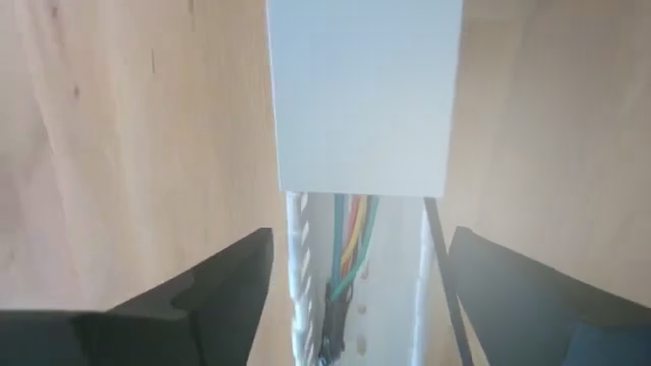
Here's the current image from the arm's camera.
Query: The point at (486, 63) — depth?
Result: ~123 mm
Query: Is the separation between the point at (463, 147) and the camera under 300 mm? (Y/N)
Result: Y
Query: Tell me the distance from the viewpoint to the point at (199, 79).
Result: ~142 mm
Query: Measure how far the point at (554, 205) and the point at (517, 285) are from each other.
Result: ~87 mm
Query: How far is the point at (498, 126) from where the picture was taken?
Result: ~130 mm
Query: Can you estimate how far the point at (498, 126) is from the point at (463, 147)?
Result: ~15 mm
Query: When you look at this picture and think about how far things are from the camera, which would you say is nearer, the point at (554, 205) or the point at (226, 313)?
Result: the point at (226, 313)
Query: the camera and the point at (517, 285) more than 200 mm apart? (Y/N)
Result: N
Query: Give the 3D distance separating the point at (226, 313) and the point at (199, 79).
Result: ~108 mm
